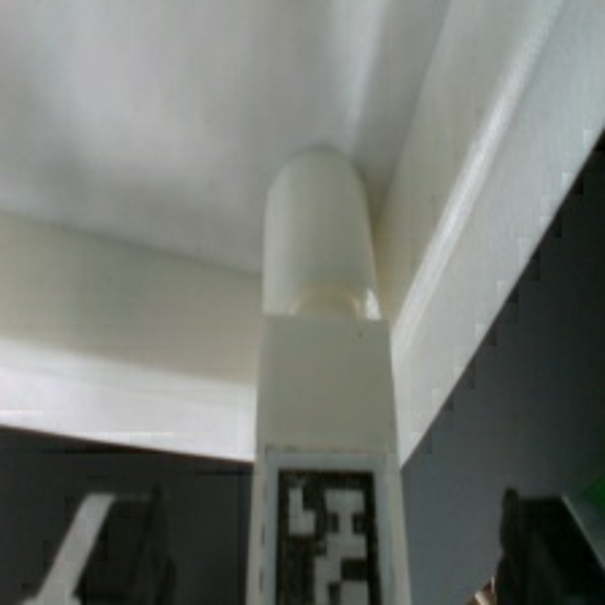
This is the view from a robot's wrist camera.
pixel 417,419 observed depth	5.6 in
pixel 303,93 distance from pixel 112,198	2.3 in
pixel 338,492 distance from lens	3.4 in
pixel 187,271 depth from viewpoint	5.3 in
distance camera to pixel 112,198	4.8 in
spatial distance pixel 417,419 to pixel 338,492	2.5 in
